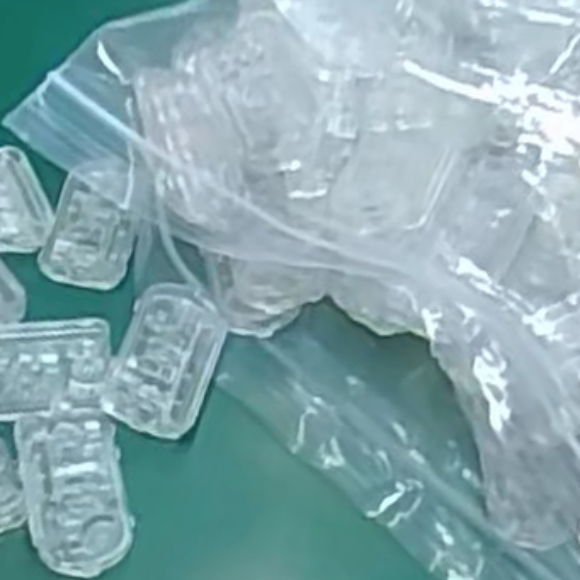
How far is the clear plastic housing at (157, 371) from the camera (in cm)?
27.5
